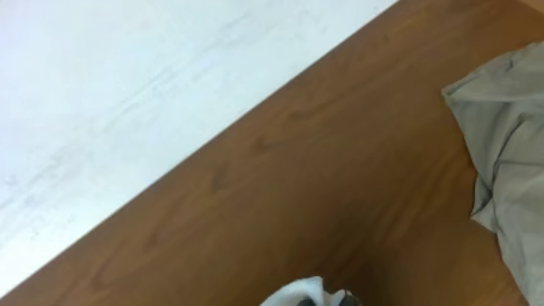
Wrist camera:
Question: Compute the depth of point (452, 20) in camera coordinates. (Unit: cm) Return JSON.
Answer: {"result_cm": 67.1}

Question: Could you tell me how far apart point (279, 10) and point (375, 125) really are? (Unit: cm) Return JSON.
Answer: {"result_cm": 22.3}

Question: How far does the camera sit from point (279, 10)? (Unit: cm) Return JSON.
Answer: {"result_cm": 66.6}

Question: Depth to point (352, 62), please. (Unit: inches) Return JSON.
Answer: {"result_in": 28.3}

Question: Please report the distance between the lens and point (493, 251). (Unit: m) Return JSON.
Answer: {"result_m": 0.472}

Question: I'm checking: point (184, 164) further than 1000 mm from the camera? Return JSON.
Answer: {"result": false}

